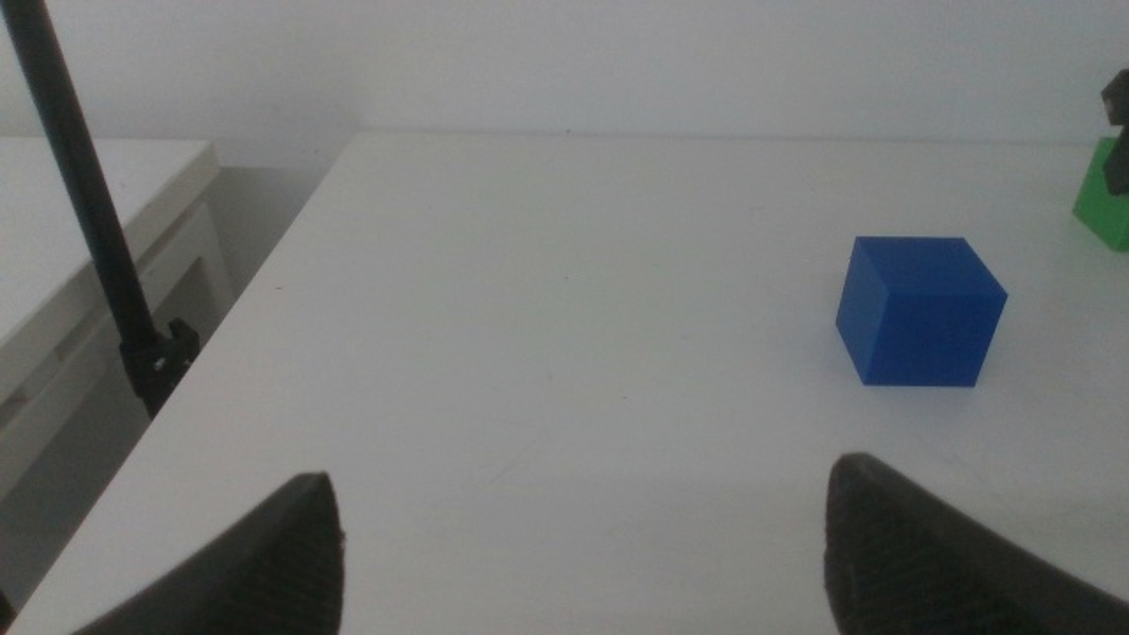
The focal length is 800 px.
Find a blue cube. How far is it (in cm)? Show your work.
Pixel: (923, 300)
Opposite edges: (839, 309), (999, 314)
Apparent span = sqrt((999 - 839)**2 + (314 - 309)**2) = 160 px
Actual span ~ 7.2 cm
Depth = focal length * actual span / apparent span = 800 * 7.2 / 160 = 36.0 cm
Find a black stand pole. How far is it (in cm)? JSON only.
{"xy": [159, 355], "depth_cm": 46.2}
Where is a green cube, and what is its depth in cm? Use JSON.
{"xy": [1099, 209], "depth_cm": 47.5}
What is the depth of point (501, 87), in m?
0.606
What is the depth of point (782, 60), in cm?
58.1
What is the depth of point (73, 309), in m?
0.443
